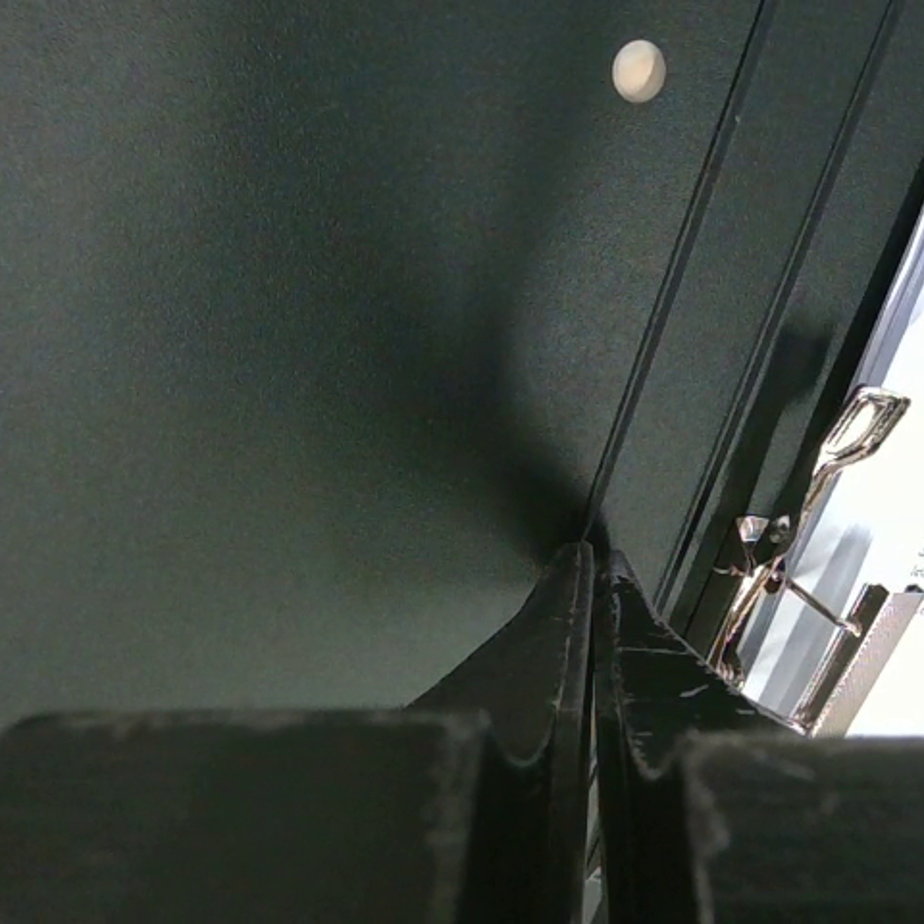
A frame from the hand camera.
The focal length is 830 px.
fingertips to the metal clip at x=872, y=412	6 cm
